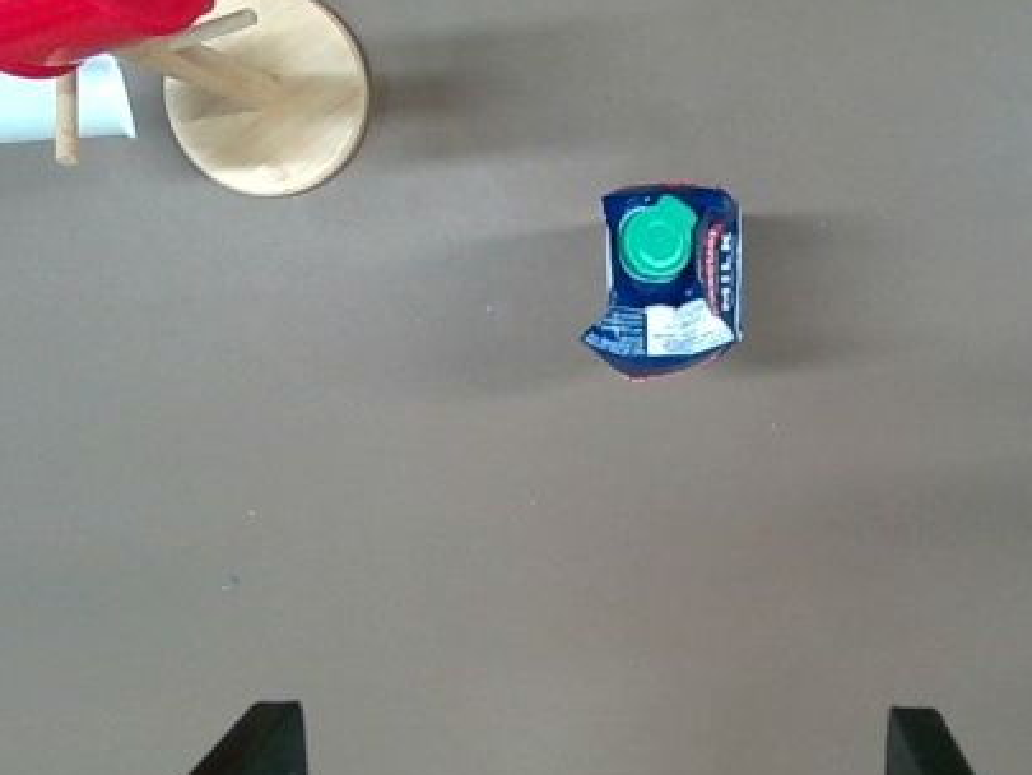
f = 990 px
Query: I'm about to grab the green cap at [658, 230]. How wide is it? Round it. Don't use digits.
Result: three centimetres
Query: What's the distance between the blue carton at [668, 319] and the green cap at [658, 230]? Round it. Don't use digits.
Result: four centimetres
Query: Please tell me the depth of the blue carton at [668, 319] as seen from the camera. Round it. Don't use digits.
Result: forty-two centimetres
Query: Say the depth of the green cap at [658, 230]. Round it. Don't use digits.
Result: forty-two centimetres
